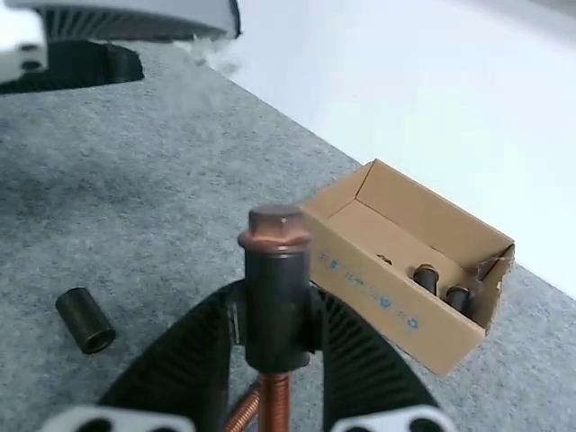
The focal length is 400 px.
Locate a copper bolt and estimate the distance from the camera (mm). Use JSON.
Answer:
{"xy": [277, 228], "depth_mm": 110}

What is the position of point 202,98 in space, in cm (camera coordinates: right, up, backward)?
(-12.0, 14.8, -51.1)

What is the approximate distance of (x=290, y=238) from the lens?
11.1cm

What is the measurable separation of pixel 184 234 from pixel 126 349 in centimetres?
10.4

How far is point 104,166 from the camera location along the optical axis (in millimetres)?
340

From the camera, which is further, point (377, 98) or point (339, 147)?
point (339, 147)

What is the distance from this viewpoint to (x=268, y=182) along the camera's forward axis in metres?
0.404

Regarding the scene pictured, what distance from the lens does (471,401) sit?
269 millimetres

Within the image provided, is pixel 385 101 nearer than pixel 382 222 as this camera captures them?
No

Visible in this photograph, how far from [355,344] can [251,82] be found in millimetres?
532

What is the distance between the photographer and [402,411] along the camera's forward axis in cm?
7.8

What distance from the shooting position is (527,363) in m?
0.316

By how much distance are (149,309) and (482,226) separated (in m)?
0.289

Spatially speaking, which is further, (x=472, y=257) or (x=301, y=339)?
(x=472, y=257)

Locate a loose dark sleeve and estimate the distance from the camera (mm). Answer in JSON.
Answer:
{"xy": [84, 320], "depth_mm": 211}

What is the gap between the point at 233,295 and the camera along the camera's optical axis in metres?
0.115

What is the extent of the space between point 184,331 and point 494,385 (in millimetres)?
267

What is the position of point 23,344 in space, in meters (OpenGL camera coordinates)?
(-0.139, -0.064, -0.205)

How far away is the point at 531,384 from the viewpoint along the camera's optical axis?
0.299 metres
